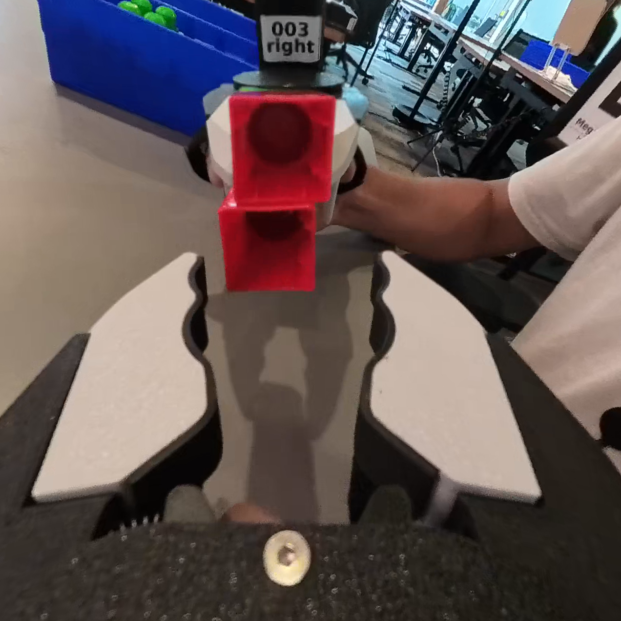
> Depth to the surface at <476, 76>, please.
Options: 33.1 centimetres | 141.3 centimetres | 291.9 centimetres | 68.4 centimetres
291.9 centimetres
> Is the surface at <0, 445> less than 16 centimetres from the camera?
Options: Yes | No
Yes
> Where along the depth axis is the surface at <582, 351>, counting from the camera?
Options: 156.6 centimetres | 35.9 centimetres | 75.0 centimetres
35.9 centimetres
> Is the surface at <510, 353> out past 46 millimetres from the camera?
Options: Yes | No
Yes
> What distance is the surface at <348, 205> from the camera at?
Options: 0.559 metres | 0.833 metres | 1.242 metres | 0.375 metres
0.375 metres
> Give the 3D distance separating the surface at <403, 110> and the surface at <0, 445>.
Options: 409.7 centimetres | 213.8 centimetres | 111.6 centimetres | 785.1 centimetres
409.7 centimetres
